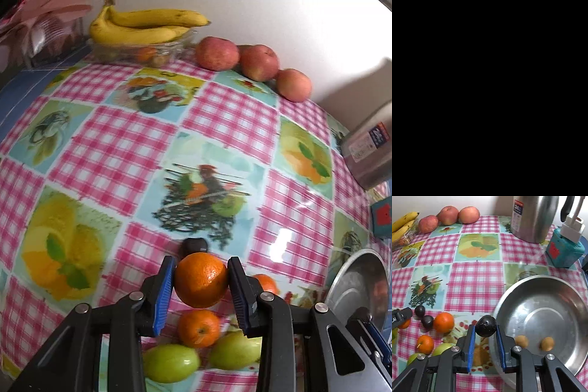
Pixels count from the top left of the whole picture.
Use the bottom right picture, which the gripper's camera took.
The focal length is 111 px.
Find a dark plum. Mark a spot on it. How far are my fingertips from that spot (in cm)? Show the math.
Where the fingertips would meet: at (485, 330), depth: about 12.9 cm
Dark plum: at (486, 326), depth: about 11.3 cm
Ahead = object depth - fingertip depth = 11.3 - 12.9 = -1.6 cm
Right of the fingertips: about 0.1 cm
Down from the fingertips: about -0.9 cm
Total distance = sqrt(ahead^2 + right^2 + down^2) = sqrt((-1.6)^2 + 0.1^2 + (-0.9)^2) = 1.8 cm
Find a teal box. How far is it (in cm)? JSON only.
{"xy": [564, 251], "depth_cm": 18.7}
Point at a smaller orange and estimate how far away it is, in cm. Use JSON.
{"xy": [424, 343], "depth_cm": 16.8}
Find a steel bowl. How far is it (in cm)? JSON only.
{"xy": [575, 305], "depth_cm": 18.9}
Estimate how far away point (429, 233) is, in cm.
32.5
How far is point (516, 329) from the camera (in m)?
0.197
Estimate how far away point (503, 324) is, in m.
0.194
